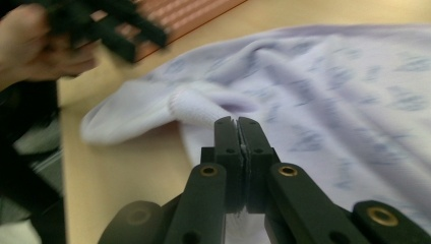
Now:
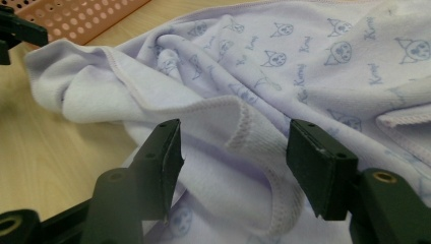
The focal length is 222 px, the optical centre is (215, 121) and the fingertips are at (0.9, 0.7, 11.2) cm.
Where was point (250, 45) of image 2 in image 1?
[369, 75]
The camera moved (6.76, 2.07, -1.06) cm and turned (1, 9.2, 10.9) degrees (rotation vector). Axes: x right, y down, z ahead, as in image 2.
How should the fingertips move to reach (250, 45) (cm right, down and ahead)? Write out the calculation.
In image 1: (369, 75)
Lens distortion: small
With the camera's turn undone = (369, 75) rotated by (-1, -9.2, -10.9) degrees = (311, 60)
Disparity in x = 311 - 250 = 61 px
Pixels from centre = 311 - 215 = 96 px
Depth = (focal length × move right - pixels from centre × move ahead) / disparity = (222 × 6.76 - 96 × (-1.06)) / 61 = (1500.72 - (-101.76)) / 61 = 1602.48 / 61 = 26.3 cm
Right of the camera = (x - centre x) × depth / focal length = (250 - 215) × 26.3 / 222 = 4.1 cm
Down from the camera = (y - centre y) × depth / focal length = (45 - 121) × 26.3 / 222 = -9.0 cm
Offset = (right, down, depth) - fingertips = (4.1, -9.0, 26.3) - (0.9, 0.7, 11.2) = (3.2, -9.7, 15.1) cm
Is that point where the fingertips would close? no
